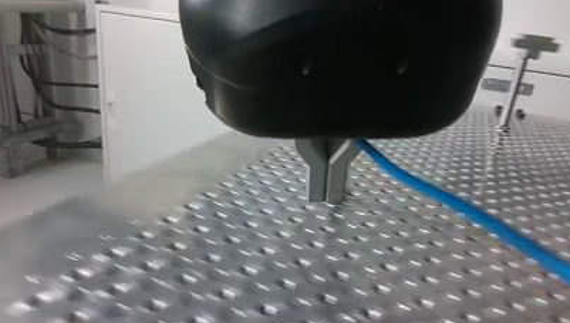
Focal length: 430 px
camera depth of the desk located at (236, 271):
20cm
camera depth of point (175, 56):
142cm
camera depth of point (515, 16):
102cm
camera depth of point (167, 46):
142cm
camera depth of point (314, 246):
23cm
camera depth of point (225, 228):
24cm
